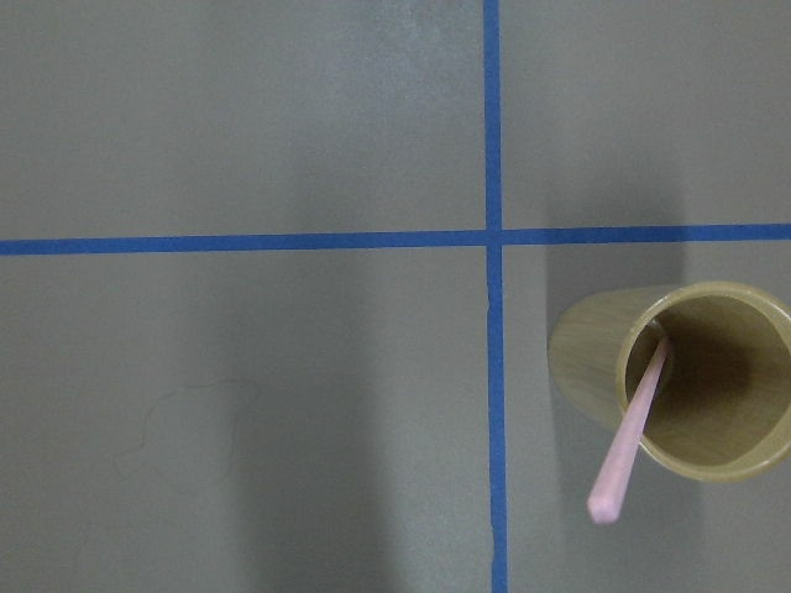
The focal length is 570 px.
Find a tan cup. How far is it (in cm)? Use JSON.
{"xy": [718, 426], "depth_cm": 26.6}
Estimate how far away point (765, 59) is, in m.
0.352
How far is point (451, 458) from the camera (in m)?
0.356
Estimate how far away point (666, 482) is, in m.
0.348
